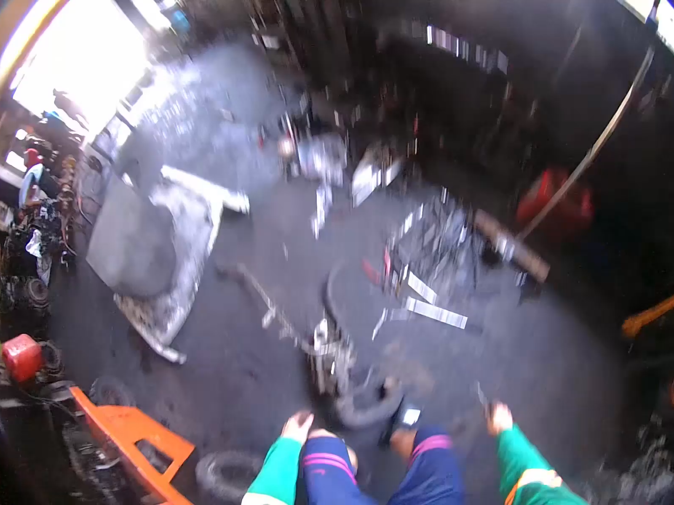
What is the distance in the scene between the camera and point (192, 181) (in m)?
1.286

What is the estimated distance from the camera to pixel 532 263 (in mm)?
1030

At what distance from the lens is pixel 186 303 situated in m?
1.160

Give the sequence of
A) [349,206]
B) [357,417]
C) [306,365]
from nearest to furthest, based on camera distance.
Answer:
[357,417], [306,365], [349,206]

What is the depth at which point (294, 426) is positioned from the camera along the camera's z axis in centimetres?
58.2

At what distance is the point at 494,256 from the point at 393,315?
0.580 metres

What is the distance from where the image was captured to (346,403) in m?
0.966

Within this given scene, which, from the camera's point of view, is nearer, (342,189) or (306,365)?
(306,365)

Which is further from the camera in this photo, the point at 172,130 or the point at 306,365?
the point at 172,130

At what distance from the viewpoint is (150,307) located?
45.07 inches

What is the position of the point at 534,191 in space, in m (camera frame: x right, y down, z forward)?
(0.932, -0.297, 0.954)

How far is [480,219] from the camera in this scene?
3.794 feet

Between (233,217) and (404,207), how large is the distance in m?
0.922

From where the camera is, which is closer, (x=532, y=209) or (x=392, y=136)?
(x=532, y=209)

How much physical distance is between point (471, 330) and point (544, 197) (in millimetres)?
741

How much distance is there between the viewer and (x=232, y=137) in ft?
5.282

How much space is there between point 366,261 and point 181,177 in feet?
3.886

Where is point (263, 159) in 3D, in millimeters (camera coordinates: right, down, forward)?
(-465, -577, 1514)

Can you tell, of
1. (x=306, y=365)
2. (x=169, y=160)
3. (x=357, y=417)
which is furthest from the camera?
(x=169, y=160)

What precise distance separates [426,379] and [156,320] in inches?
55.86

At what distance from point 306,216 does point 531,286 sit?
125.4 cm

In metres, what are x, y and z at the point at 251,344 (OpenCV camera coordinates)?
(-0.425, 0.450, 1.174)

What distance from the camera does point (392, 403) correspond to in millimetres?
1030
